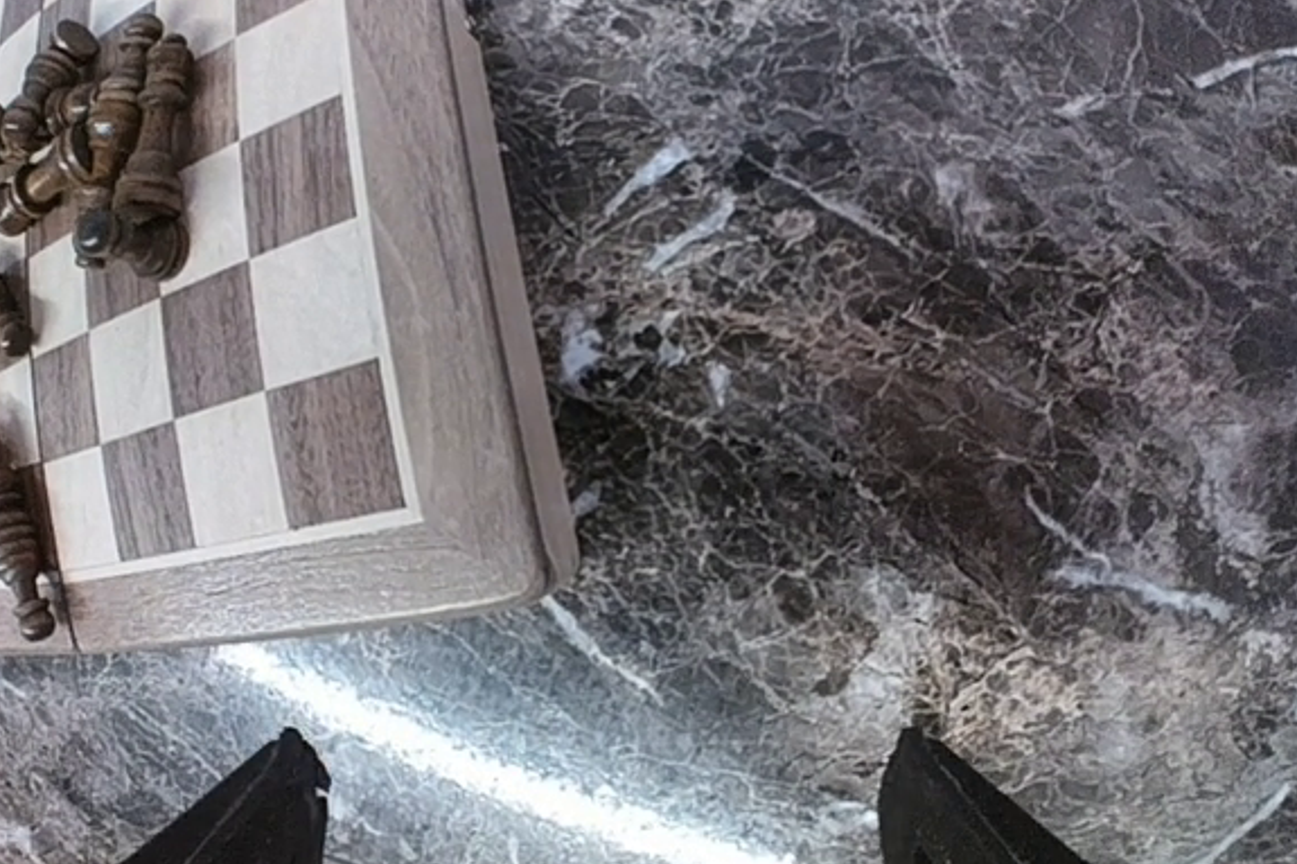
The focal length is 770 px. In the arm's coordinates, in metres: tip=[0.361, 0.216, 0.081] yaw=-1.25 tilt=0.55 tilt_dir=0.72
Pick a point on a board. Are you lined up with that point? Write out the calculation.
Board: at (422, 262)
Spot straight below the gripper: (676, 659)
Gap right in the image ≈ -0.045 m
Gap up in the image ≈ 0.082 m
Image right, in the arm's axes = (cos(yaw), sin(yaw)) = (cos(-1.25), sin(-1.25)) = (0.315, -0.949)
Image up, in the arm's axes = (-sin(yaw), cos(yaw)) = (0.949, 0.315)
Move = gap right * image right + gap up * image up = -0.045 * (0.315, -0.949) + 0.082 * (0.949, 0.315) = (0.064, 0.069) m
Goal = tip + move = (0.361, 0.216) + (0.064, 0.069) = (0.425, 0.285) m
Length of the move = sqrt(0.064^2 + 0.069^2) = 0.094 m
Lined up (within 0.02 m)? 0.094 >= 0.02, so no
